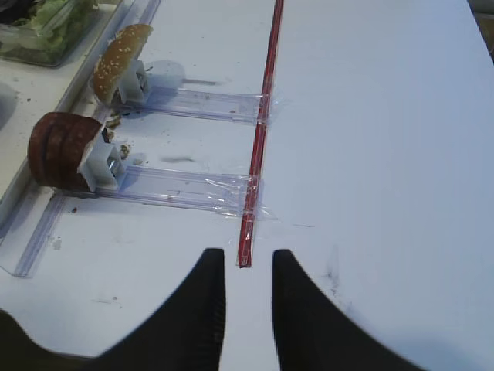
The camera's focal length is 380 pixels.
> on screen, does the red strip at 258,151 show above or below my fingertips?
above
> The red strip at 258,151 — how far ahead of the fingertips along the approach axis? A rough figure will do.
0.25 meters
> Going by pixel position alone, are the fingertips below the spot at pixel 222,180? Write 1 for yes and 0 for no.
1
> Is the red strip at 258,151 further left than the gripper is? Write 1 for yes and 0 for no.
0
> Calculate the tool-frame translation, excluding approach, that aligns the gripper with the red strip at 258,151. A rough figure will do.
0.01 meters to the right, 0.04 meters down
